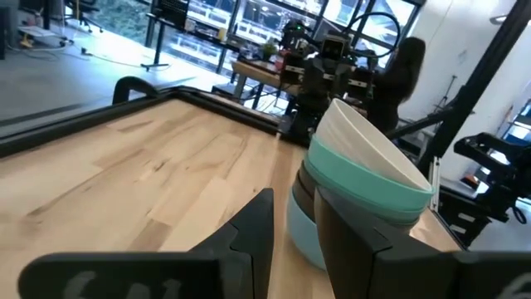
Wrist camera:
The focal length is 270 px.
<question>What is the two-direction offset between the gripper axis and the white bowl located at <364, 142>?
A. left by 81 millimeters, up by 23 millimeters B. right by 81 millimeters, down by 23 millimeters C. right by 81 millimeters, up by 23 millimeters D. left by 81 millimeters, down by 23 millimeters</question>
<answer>B</answer>
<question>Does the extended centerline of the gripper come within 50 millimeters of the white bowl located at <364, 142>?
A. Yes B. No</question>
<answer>B</answer>
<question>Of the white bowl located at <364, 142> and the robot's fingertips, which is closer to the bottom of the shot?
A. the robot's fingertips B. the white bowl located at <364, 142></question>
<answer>A</answer>
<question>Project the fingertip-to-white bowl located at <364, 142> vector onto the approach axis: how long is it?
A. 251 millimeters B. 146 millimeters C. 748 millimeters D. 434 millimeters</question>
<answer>B</answer>
